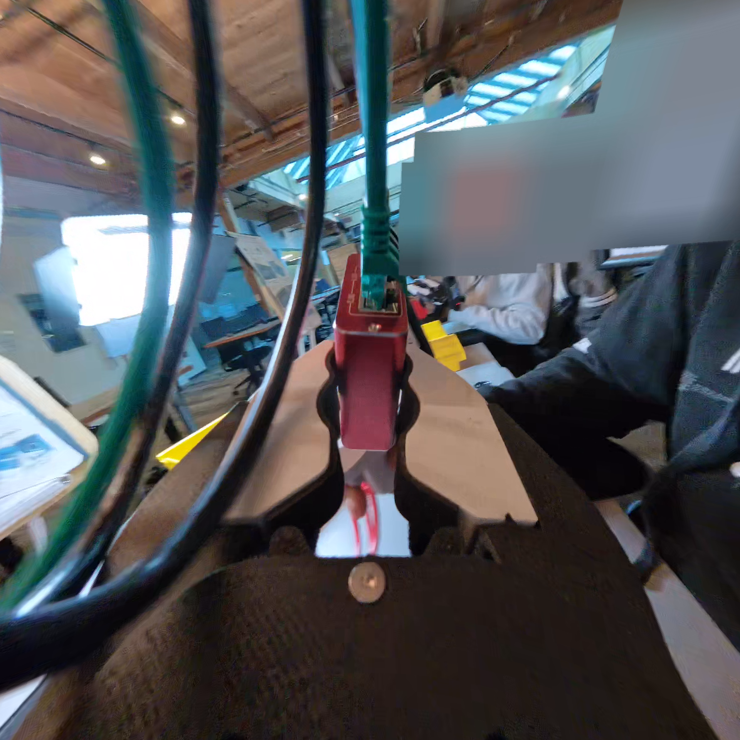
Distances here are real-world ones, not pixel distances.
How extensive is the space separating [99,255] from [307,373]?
62.9 cm

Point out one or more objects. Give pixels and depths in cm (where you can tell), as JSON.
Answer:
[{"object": "green ethernet cord", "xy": [374, 224]}, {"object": "yellow bin", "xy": [442, 344], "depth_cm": 76.4}, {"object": "red switch", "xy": [368, 384], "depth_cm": 10.9}]

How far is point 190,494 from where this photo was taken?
6.7 centimetres

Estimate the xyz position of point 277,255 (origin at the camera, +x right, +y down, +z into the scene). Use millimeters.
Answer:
(-414, -513, 1388)

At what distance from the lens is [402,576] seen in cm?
5.1

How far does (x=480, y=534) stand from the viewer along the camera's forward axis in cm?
6.2

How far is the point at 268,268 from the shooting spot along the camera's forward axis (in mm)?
1235

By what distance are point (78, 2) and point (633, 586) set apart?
4.235 m

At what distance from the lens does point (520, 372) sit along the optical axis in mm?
1023

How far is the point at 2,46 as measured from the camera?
2454 mm

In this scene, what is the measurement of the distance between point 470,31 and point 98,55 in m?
3.919

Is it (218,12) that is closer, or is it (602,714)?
(602,714)

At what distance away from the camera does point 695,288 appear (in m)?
0.259

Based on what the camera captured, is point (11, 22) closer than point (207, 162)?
No

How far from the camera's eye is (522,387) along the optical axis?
0.383 meters

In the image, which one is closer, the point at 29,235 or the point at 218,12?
the point at 218,12

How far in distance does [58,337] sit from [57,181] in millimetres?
5468

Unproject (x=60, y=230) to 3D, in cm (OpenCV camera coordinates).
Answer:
(-439.3, -197.9, 441.0)
